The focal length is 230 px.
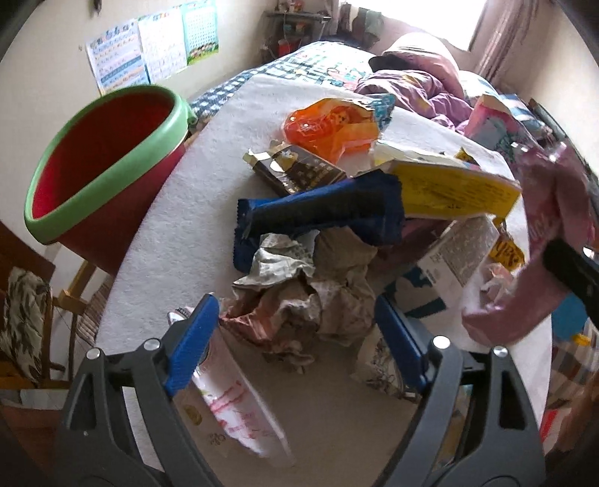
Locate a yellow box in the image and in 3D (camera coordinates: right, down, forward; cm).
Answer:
[449, 191], at (9.7, -2.8, 12.2)

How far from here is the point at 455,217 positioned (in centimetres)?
13.5

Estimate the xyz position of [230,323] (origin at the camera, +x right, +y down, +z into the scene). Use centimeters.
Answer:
(-3.4, 4.3, 10.4)

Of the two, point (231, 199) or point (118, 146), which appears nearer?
point (231, 199)

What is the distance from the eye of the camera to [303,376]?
0.13m

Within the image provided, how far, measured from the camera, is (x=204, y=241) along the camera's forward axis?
0.560ft

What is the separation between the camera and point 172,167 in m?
0.20

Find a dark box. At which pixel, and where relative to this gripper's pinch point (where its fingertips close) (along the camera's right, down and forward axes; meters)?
(296,169), offset (-0.001, -0.090, 0.056)

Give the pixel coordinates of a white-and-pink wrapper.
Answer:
(232, 405)

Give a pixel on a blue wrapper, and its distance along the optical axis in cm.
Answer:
(318, 214), 13.5 cm

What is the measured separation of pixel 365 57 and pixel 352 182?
198.7 cm

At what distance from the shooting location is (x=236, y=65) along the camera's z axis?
1.82 metres

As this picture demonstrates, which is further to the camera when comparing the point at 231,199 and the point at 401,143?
the point at 401,143

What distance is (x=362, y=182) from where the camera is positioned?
12.6 cm

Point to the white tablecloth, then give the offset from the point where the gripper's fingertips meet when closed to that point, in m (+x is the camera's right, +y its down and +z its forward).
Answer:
(180, 210), offset (-0.103, -0.057, 0.051)

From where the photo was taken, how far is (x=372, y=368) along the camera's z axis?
10.9 cm

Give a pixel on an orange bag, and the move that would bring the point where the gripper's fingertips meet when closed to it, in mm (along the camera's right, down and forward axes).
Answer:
[330,127], offset (31, -141, 77)

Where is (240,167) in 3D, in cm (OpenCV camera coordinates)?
(-5.6, -6.6, 21.1)

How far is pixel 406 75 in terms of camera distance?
34.07 inches

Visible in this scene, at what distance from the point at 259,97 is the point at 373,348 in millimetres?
322

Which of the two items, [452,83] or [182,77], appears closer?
[452,83]

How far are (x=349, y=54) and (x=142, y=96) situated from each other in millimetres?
1854

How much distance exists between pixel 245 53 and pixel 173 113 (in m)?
2.49
